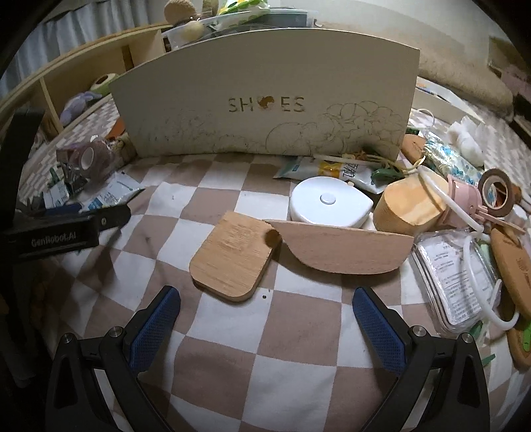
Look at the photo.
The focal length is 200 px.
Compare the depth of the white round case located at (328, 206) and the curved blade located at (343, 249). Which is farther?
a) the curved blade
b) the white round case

b

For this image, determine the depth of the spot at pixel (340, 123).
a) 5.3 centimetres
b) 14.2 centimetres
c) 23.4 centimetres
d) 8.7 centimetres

b

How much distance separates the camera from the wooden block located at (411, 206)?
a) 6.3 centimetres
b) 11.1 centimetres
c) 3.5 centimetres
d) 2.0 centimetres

b

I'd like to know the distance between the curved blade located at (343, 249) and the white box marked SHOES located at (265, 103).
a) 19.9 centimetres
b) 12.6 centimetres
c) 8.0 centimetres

b

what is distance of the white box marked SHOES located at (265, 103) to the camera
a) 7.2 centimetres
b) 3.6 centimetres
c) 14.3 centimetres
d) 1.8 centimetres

c

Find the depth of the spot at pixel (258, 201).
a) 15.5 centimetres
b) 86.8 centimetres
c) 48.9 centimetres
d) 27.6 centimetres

a

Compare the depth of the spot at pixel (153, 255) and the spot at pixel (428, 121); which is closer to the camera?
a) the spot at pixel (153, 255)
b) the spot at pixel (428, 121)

a

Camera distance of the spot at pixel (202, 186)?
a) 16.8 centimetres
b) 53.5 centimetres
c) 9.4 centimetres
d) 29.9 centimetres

a

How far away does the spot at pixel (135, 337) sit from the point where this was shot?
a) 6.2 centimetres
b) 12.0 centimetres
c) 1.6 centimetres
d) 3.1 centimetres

a

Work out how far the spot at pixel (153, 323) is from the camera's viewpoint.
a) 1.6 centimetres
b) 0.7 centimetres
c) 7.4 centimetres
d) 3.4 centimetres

c

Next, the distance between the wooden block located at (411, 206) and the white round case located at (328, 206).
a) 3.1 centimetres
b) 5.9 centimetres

b

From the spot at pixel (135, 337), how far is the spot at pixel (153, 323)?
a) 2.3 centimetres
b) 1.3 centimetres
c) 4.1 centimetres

b

